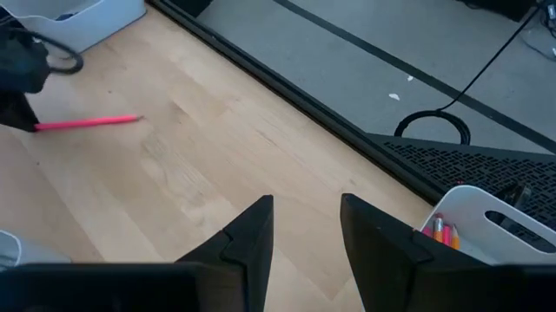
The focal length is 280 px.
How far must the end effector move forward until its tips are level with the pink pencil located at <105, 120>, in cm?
29.5 cm.
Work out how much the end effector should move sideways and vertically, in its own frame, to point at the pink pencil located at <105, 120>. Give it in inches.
10.2 in to the left and 1.4 in down.
